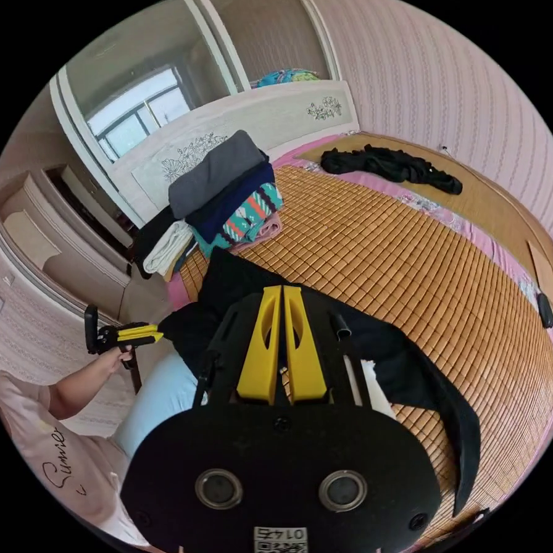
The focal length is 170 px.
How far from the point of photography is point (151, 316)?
145.0 centimetres

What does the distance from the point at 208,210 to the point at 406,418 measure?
740mm

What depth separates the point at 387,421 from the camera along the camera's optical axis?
37mm

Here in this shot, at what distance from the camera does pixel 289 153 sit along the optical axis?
1030 mm

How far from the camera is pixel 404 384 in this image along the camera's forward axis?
247mm

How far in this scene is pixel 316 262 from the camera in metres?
0.50

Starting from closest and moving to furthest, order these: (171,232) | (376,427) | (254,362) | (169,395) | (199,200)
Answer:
(376,427) < (254,362) < (169,395) < (199,200) < (171,232)

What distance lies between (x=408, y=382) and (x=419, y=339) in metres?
0.10

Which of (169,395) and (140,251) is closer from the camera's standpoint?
(169,395)

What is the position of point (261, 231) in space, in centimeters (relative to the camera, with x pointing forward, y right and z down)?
(58.1, -5.0, -15.3)

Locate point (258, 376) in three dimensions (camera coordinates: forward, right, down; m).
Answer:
(0.061, -0.008, 0.039)

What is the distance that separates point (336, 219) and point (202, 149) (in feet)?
2.48

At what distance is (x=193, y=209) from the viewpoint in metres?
0.49

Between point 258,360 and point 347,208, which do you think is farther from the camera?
point 347,208

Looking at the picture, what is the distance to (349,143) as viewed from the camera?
952mm

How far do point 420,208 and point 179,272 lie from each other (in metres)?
1.03

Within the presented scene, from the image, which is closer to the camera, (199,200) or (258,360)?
(258,360)

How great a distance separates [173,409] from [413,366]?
58.9 centimetres

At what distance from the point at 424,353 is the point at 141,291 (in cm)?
250.3

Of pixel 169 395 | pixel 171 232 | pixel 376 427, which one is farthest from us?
pixel 171 232

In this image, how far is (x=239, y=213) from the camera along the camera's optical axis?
50.0 centimetres

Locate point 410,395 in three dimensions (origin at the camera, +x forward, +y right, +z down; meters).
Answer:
(0.230, 0.270, 0.235)

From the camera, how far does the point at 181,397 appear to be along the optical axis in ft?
1.14
